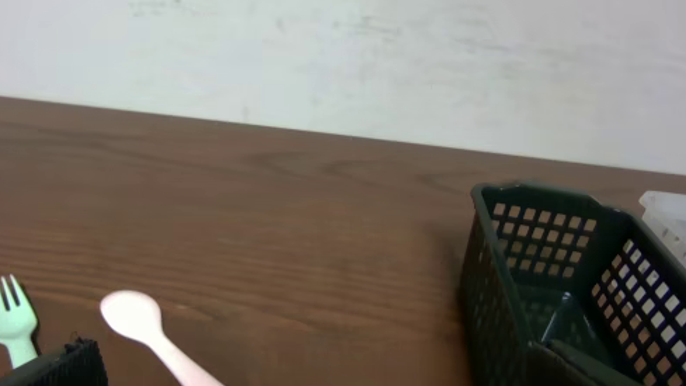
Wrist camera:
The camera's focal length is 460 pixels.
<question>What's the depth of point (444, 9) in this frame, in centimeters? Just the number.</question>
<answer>54.5</answer>
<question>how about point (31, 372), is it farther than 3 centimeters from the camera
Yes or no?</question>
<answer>Yes.</answer>
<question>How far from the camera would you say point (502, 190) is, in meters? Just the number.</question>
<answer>0.356</answer>
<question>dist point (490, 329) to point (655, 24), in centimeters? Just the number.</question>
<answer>49.7</answer>
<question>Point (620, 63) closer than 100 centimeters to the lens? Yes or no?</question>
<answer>Yes.</answer>
